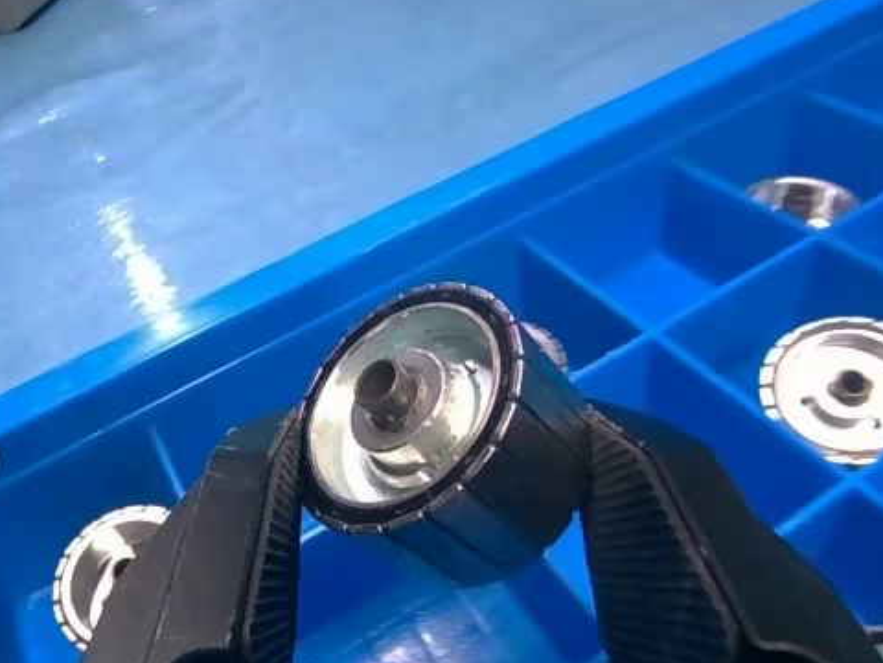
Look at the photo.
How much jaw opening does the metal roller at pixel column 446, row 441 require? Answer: 3.9 centimeters
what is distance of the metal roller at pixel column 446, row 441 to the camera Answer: 8.6 centimeters
